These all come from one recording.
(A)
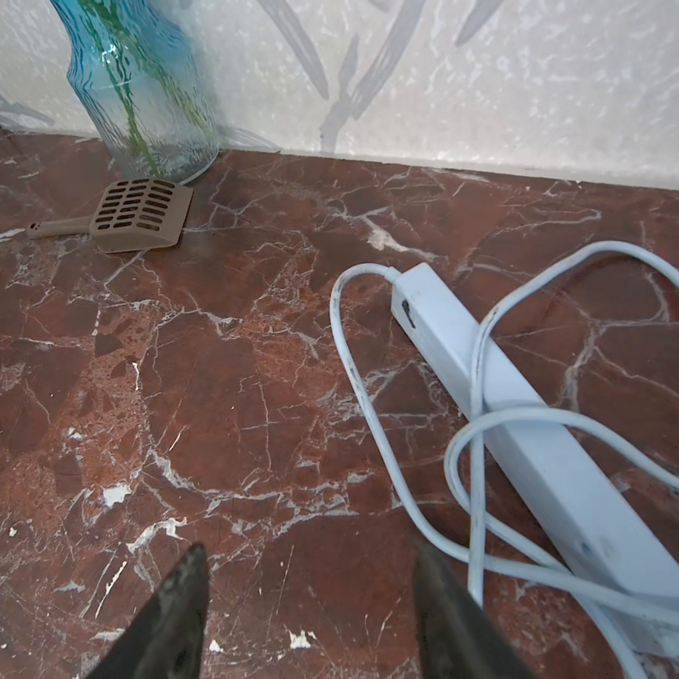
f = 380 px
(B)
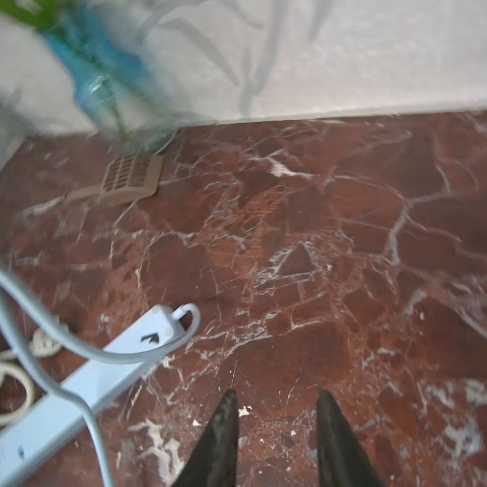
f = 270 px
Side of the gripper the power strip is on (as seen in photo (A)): right
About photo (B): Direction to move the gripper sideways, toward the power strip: left.
